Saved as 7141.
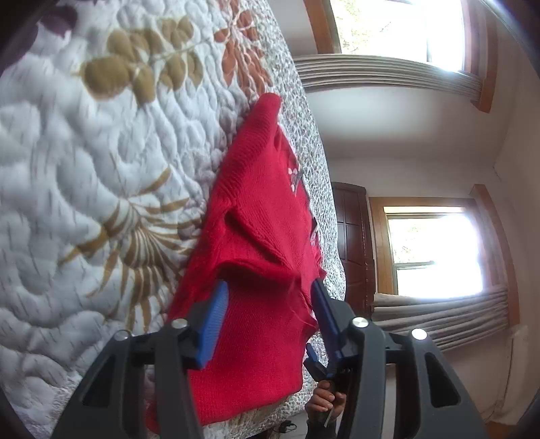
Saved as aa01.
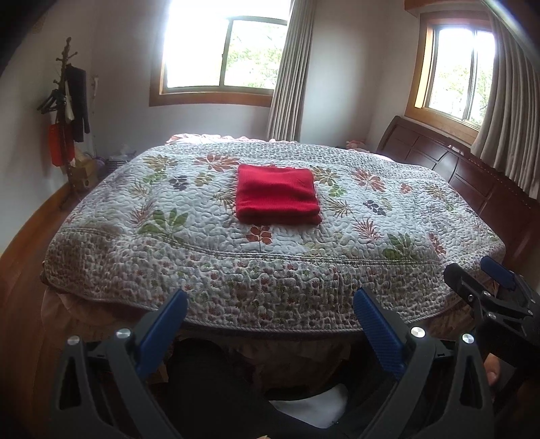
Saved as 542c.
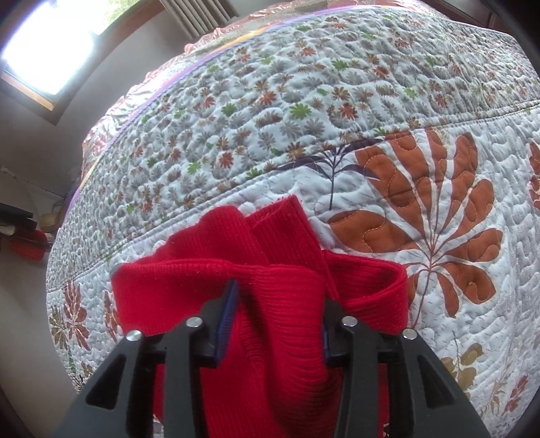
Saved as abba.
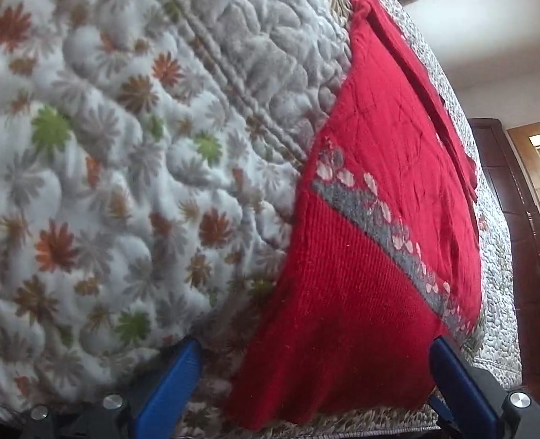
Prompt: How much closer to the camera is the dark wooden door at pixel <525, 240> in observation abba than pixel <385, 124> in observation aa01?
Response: 0.755 m.

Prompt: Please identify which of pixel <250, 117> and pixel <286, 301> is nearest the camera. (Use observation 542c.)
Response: Pixel <286, 301>.

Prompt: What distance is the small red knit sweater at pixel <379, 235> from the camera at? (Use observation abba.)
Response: Approx. 0.162 m.

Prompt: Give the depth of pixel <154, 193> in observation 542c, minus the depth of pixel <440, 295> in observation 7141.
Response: -0.938 m.

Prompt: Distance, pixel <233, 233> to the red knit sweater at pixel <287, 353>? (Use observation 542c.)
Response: Approx. 0.081 m.

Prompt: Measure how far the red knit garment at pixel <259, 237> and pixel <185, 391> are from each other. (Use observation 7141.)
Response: Approx. 0.169 m.

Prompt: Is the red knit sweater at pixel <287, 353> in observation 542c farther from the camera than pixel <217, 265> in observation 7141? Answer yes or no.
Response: No.

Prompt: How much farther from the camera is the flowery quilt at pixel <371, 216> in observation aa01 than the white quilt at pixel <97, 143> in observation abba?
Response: 0.488 m.

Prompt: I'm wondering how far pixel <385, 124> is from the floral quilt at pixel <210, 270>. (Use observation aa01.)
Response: Approx. 2.434 m.

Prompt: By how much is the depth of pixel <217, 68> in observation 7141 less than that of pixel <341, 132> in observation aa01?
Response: 2.082 m.

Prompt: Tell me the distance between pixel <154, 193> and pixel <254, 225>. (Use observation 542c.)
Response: Approx. 0.120 m.

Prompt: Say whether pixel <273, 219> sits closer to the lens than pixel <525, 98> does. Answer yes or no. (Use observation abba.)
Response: Yes.

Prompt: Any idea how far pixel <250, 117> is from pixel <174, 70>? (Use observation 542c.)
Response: Approx. 0.949 m.

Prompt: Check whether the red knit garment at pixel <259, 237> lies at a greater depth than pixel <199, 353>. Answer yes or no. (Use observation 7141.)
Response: Yes.

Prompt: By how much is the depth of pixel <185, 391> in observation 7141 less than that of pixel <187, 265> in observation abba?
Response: 0.047 m.

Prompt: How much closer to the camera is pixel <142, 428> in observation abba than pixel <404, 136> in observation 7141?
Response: 1.657 m.

